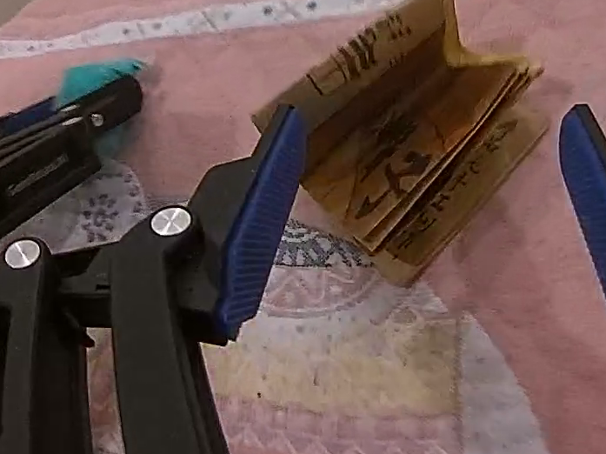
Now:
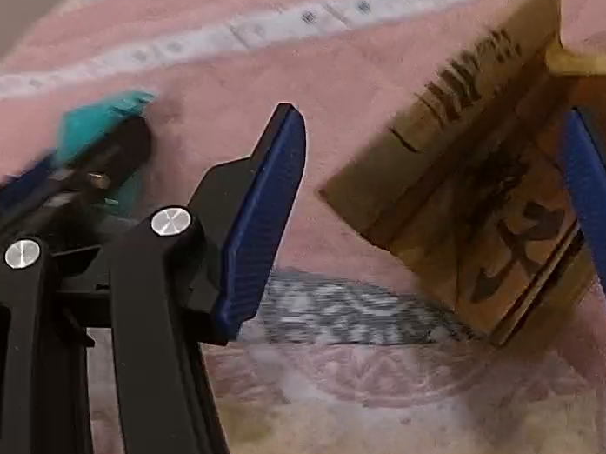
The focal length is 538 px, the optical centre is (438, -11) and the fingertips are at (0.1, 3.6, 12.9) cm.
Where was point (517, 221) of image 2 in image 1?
[399, 164]
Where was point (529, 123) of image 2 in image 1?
[422, 100]
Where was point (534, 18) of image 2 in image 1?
[423, 9]
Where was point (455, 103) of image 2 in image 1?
[356, 64]
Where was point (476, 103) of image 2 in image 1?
[373, 68]
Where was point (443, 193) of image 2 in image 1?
[351, 145]
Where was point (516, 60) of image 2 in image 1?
[408, 39]
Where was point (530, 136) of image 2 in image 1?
[422, 108]
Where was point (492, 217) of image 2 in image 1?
[383, 163]
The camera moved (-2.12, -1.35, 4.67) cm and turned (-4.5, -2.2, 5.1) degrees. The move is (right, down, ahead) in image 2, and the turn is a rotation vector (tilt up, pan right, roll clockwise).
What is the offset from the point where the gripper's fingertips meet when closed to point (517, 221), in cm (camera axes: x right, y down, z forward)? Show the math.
Match in image 1: (399, 164)
Lens distortion: too large to triangulate
Depth ≈ 11.9 cm
Right of the camera ≈ 1.9 cm
Down from the camera ≈ 5.5 cm
From the fingertips = (right, down, depth) − fingertips = (1.9, 5.5, 11.9) − (0.1, 3.6, 12.9) = (1.8, 1.9, -1.0) cm
Is that point where the fingertips would close? maybe
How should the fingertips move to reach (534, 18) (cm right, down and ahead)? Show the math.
Match in image 1: (423, 9)
Lens distortion: small
With the camera's turn undone = (423, 9) rotated by (4.5, 2.2, -5.1) degrees = (444, -33)
Parallax in x = 444 − 534 = -90 px
Pixels from centre = 444 − 438 = 6 px
Depth = (focal length × move right − pixels from centre × move ahead) / parallax = (538 × (-2.12) − 6 × 4.67) / (-90) = (-1140.56 − 28.02) / (-90) = -1168.58 / (-90) = 13.0 cm
Right of the camera = (x − centre x) × depth / focal length = (534 − 438) × 13.0 / 538 = 2.3 cm
Down from the camera = (y − centre y) × depth / focal length = (18 − (-11)) × 13.0 / 538 = 0.7 cm
From the fingertips = (right, down, depth) − fingertips = (2.3, 0.7, 13.0) − (0.1, 3.6, 12.9) = (2.2, -2.9, 0.1) cm
Is that point where the fingertips would close? no
